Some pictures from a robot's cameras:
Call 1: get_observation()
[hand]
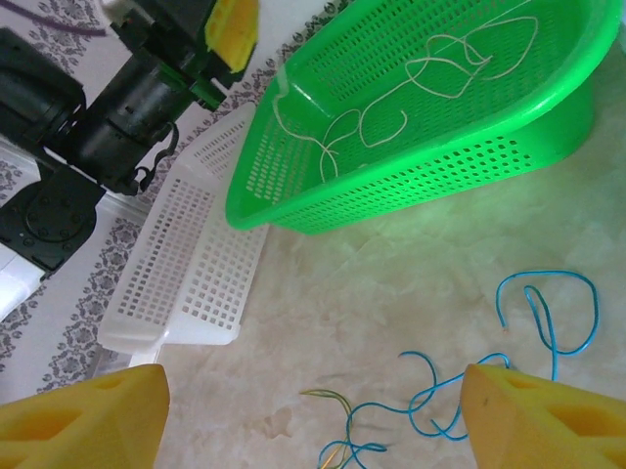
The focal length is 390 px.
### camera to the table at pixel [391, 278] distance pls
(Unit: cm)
The camera's distance to the table at pixel [391, 278] comes out to 34.4 cm.

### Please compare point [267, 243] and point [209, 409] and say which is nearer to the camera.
Of point [267, 243] and point [209, 409], the one in front from the camera's view is point [209, 409].

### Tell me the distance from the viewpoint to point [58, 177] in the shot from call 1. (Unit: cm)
Along the camera's viewing axis, point [58, 177] in the shot from call 1 is 28.2 cm out.

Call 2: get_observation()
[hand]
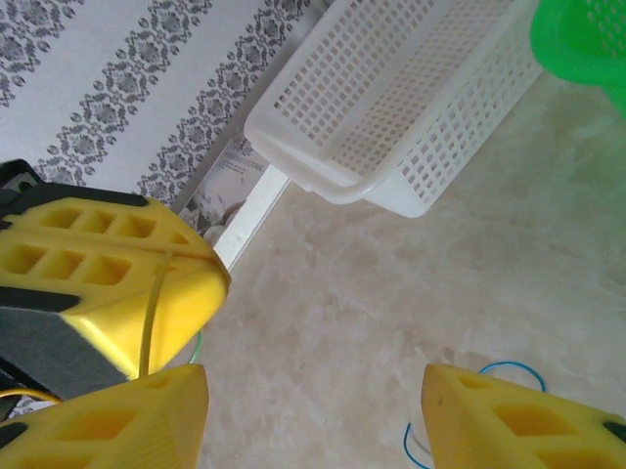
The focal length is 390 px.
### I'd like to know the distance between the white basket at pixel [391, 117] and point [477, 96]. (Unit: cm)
Measured in 3D, the distance from the white basket at pixel [391, 117] to point [477, 96] is 16.3 cm.

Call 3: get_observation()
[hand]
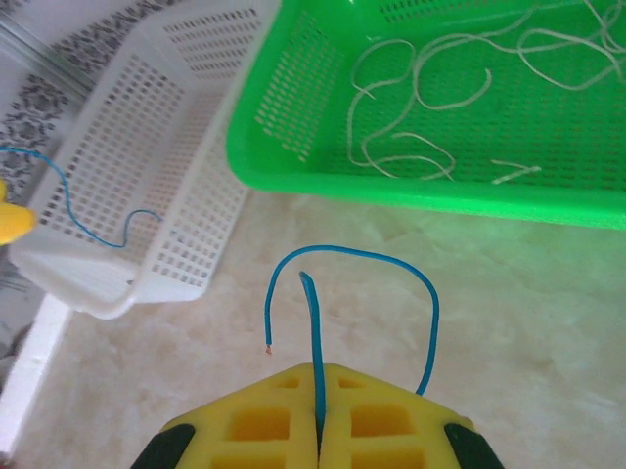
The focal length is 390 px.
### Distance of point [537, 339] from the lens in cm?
Looking through the camera, point [537, 339] is about 24.7 cm away.

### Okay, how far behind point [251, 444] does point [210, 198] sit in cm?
Relative to point [251, 444], point [210, 198] is further back by 30.0 cm.

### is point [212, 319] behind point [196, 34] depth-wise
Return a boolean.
false

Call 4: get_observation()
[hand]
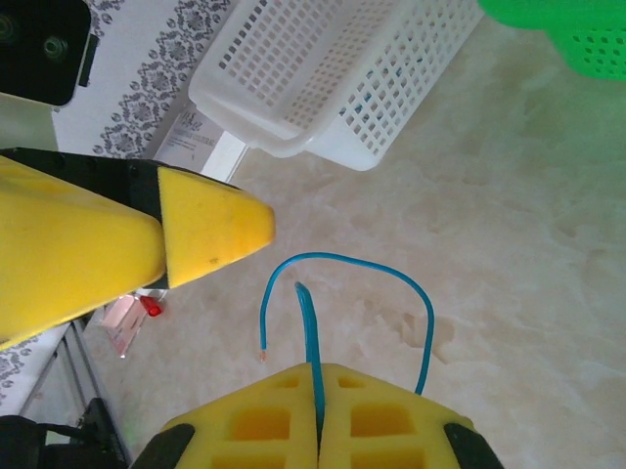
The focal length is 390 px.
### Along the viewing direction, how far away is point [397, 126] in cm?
Point [397, 126] sits 31.7 cm from the camera.

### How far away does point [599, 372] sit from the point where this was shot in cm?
The z-distance from the camera to point [599, 372] is 19.9 cm.

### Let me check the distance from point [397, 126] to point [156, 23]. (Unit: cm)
The distance of point [397, 126] from point [156, 23] is about 50.4 cm.

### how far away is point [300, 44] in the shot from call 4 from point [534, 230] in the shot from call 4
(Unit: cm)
The distance of point [534, 230] in the shot from call 4 from point [300, 44] in the shot from call 4 is about 34.1 cm.

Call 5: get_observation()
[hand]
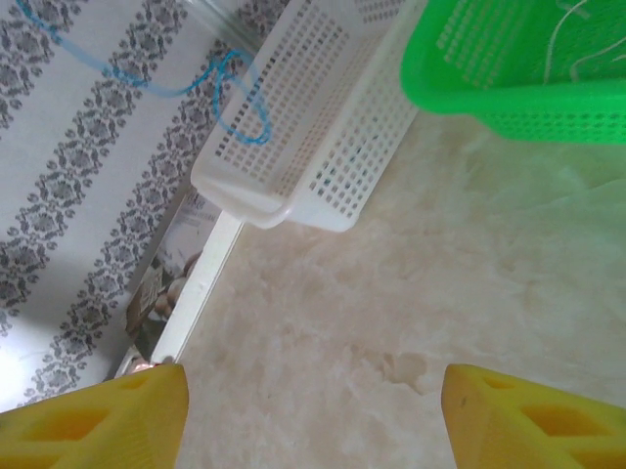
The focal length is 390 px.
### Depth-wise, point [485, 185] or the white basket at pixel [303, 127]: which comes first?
In this photo, of point [485, 185] and the white basket at pixel [303, 127], the one closer to the camera is point [485, 185].

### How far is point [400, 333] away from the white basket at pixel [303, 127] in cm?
The direct distance between point [400, 333] and the white basket at pixel [303, 127] works out to 33.3 cm.

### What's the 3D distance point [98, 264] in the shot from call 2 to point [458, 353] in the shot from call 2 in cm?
Taking depth into account, point [98, 264] in the shot from call 2 and point [458, 353] in the shot from call 2 are 24.8 cm apart.

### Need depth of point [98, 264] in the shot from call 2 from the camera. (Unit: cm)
The distance between the lens and point [98, 264] in the shot from call 2 is 10.6 cm.

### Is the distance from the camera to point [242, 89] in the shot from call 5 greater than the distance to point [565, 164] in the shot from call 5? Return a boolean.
true

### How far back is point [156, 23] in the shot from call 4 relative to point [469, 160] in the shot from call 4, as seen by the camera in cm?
Behind point [469, 160] in the shot from call 4, at a greater camera distance, sits point [156, 23] in the shot from call 4, by 31.7 cm.

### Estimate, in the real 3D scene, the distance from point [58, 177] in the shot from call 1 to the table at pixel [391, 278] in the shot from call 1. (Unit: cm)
The segment joining point [58, 177] in the shot from call 1 and the table at pixel [391, 278] in the shot from call 1 has a length of 27.9 cm.

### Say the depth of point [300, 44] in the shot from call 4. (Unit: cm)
Point [300, 44] in the shot from call 4 lies at roughly 45.0 cm from the camera.

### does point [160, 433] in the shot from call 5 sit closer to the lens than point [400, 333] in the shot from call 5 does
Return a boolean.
true

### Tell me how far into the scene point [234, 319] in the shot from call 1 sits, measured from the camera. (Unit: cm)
From the look of it, point [234, 319] in the shot from call 1 is 47.5 cm from the camera.

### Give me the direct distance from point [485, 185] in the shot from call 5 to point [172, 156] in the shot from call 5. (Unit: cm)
The distance from point [485, 185] in the shot from call 5 to point [172, 156] in the shot from call 5 is 59.6 cm.

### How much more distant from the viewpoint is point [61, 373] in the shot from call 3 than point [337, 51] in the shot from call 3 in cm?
Taking point [337, 51] in the shot from call 3 as the reference, point [61, 373] in the shot from call 3 is farther away by 7.2 cm.

